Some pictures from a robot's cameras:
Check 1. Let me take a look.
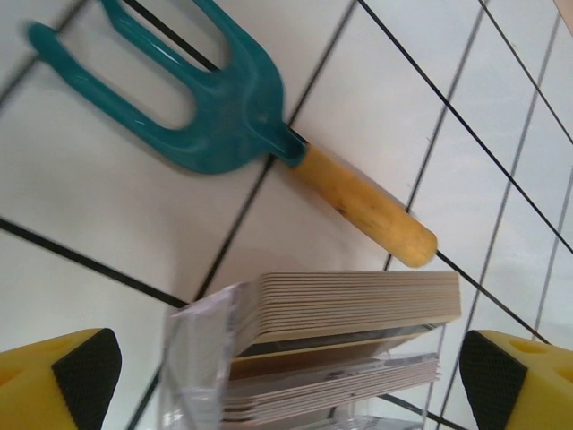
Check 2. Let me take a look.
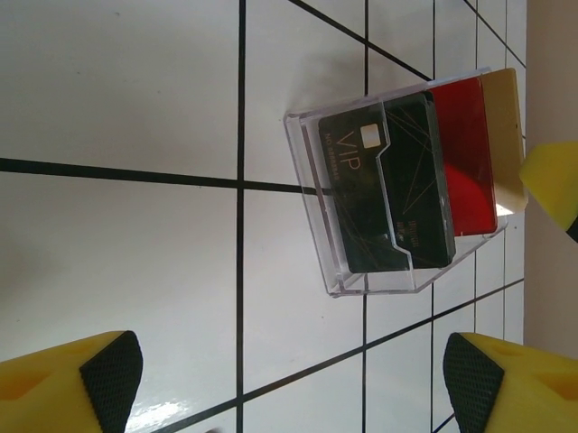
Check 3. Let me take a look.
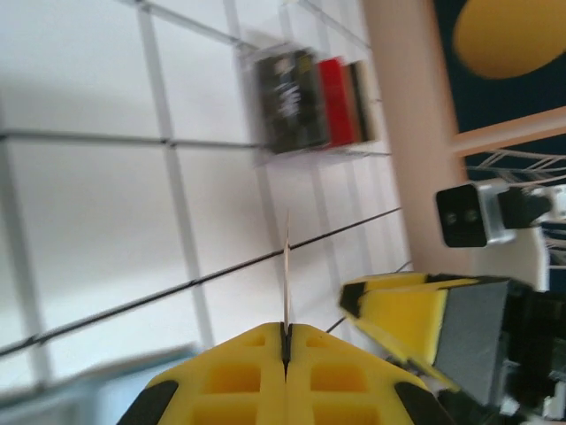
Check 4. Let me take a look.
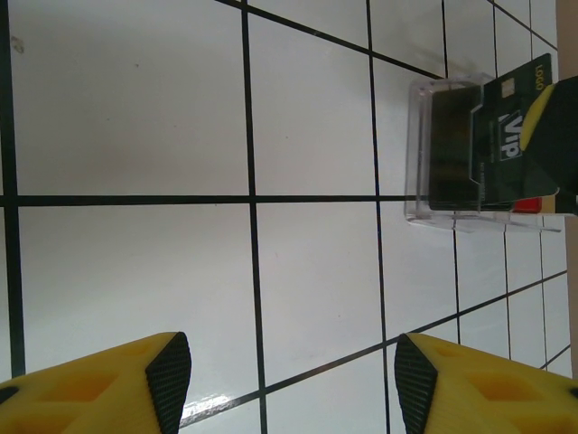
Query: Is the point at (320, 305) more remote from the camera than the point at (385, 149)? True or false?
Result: false
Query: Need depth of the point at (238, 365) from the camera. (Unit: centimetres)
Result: 17.6 cm
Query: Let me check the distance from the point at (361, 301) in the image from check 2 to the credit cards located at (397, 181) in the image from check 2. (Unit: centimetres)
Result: 8.8 cm
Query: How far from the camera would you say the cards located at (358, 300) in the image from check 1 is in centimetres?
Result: 10.6 cm
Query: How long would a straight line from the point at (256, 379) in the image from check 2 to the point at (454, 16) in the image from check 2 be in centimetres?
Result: 35.5 cm
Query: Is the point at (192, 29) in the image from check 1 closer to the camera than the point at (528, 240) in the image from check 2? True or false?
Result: true
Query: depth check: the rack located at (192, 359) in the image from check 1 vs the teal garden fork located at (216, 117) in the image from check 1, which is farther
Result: the teal garden fork
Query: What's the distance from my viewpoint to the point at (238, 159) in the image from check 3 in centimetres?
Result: 30.3 cm
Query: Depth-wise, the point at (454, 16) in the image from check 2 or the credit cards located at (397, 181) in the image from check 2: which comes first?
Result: the credit cards located at (397, 181) in the image from check 2
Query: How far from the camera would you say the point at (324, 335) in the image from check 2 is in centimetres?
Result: 20.6 cm
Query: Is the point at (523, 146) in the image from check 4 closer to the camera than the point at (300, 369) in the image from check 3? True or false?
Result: false
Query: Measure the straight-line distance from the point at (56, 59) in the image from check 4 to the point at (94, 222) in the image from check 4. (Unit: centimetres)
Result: 6.3 cm
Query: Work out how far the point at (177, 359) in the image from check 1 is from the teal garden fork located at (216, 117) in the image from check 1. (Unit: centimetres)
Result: 10.3 cm
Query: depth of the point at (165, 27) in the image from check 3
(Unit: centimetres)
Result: 25.8 cm
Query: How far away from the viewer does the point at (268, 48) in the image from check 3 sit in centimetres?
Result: 36.8 cm
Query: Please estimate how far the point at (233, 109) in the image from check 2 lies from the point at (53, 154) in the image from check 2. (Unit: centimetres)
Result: 7.6 cm
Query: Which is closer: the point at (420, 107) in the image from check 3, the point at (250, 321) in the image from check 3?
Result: the point at (250, 321) in the image from check 3
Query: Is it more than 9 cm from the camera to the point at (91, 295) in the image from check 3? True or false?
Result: true
